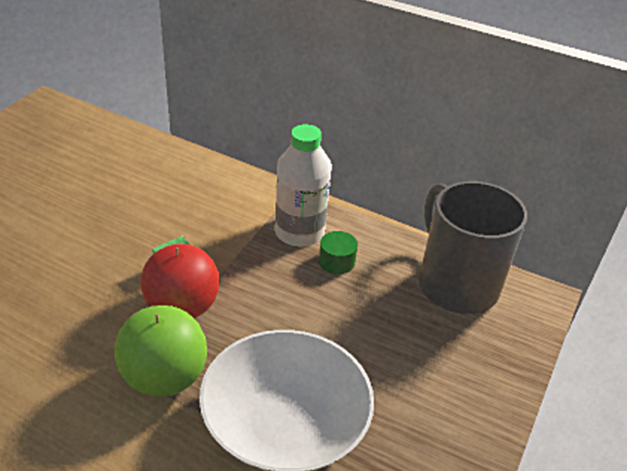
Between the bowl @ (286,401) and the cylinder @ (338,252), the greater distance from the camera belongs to the cylinder.
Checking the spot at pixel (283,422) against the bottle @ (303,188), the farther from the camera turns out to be the bottle @ (303,188).
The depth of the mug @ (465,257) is 71.7 centimetres.
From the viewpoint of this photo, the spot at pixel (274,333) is 67.3 centimetres away.
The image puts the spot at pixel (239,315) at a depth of 74.2 centimetres.
